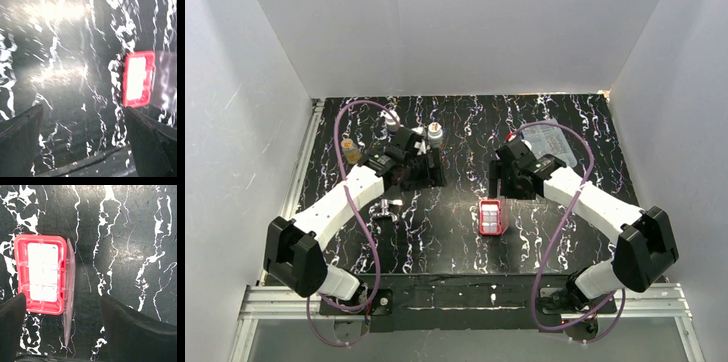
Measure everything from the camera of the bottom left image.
For the fingertips to be even with the lid seen at x=69, y=292, the arm must advance 45 millimetres.
Measured sideways from the fingers, the position of the lid seen at x=69, y=292 is 9 millimetres to the right.
